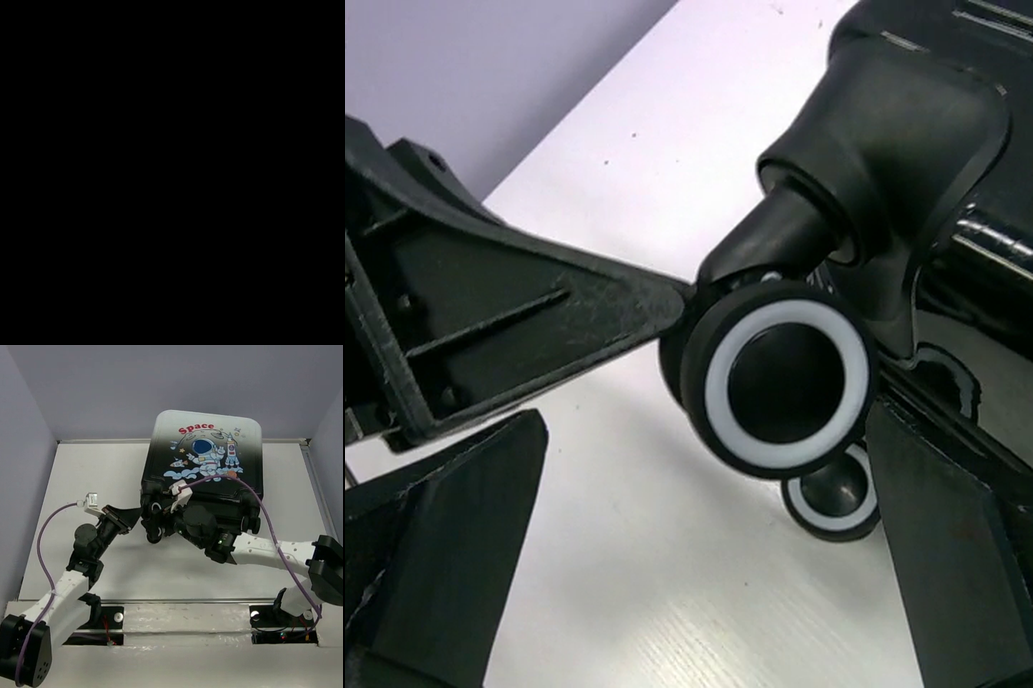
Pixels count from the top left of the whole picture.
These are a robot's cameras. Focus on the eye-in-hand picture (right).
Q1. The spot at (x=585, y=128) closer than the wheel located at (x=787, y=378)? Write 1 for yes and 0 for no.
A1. 0

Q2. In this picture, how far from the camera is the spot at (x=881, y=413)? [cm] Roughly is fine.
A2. about 14cm

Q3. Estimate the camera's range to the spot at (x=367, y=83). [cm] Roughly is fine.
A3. about 50cm

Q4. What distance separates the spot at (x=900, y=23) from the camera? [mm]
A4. about 149mm

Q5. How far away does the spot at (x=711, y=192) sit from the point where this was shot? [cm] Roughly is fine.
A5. about 47cm

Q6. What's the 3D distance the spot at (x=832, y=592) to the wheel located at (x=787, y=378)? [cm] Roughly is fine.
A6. about 21cm

